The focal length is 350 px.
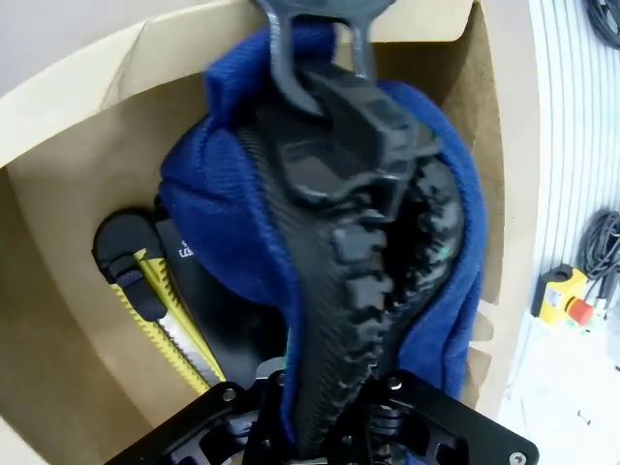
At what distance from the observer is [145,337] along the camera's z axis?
0.171 meters

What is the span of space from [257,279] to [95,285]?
12.5 cm

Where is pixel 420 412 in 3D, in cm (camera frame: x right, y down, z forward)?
(3.2, 5.0, 9.0)

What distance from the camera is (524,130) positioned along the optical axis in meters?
0.196

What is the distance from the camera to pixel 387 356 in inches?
3.95

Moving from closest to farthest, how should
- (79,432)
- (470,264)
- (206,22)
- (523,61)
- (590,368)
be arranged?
1. (206,22)
2. (470,264)
3. (79,432)
4. (523,61)
5. (590,368)

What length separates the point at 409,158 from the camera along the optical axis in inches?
2.42

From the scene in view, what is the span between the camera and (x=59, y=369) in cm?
12.4

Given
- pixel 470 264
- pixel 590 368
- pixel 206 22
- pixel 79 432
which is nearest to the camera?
pixel 206 22

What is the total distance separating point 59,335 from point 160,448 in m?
0.098

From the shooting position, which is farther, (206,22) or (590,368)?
(590,368)

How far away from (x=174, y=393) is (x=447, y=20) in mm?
226

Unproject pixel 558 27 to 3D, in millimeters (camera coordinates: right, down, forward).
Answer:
(327, -277, 319)

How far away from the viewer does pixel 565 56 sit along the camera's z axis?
339mm

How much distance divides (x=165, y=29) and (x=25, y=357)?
0.134 m

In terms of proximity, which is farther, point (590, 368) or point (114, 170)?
point (590, 368)

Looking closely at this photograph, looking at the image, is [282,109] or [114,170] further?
[114,170]

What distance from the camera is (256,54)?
0.065m

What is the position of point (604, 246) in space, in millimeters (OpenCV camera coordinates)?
(548, 17, 491)

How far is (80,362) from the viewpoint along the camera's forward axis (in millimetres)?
145

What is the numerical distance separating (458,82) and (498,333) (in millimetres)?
243

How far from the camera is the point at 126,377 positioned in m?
0.175
